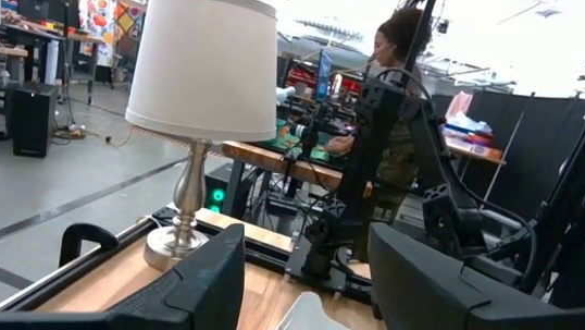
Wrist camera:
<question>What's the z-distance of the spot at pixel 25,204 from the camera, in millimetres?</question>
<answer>I'd estimate 2336mm.</answer>
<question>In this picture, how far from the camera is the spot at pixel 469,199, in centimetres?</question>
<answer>The spot at pixel 469,199 sits about 52.7cm away.</answer>
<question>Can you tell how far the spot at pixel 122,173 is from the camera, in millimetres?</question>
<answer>About 3314mm from the camera.</answer>
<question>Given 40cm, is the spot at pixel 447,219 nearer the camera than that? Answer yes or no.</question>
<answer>No</answer>
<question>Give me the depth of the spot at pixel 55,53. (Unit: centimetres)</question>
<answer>Close to 398.7cm.</answer>
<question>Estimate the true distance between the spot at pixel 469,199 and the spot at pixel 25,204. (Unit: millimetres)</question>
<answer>approx 2793mm</answer>
